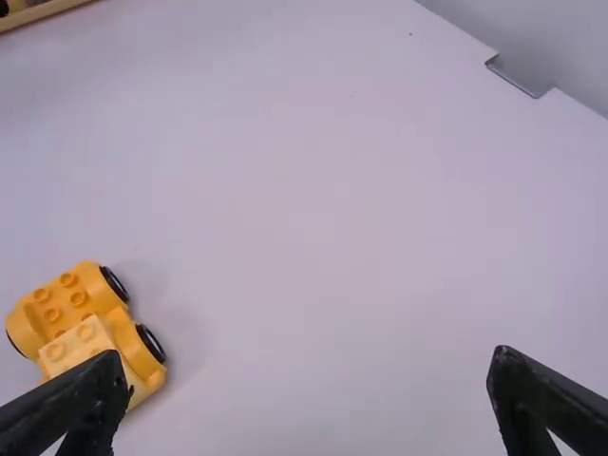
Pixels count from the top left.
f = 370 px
Is the car seen at (69, 302) situated farther than 8 centimetres from the tips of the gripper's fingers, straight-line?
a. Yes b. No
Answer:
a
Horizontally in the frame, is the paler yellow block seen at (79, 345) to the right or left of the hand?
a. left b. right
Answer:
a
